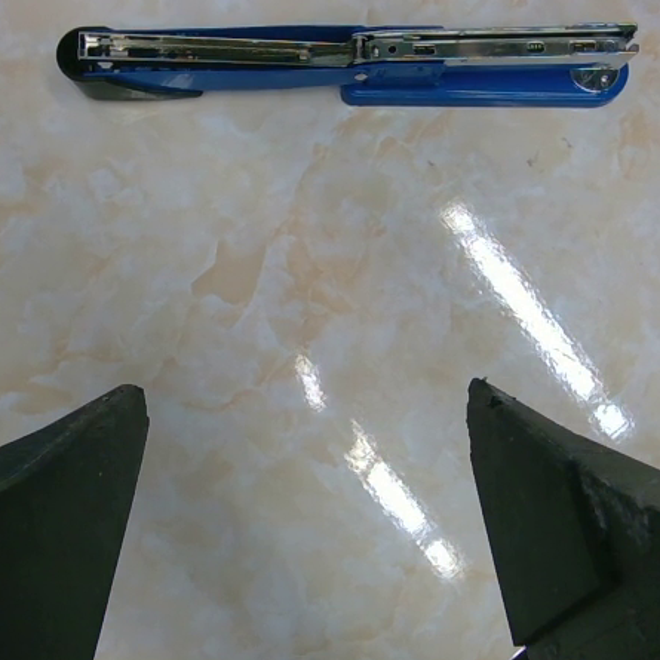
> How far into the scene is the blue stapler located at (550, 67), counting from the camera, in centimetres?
29.3 cm
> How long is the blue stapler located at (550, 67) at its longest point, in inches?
11.0 in
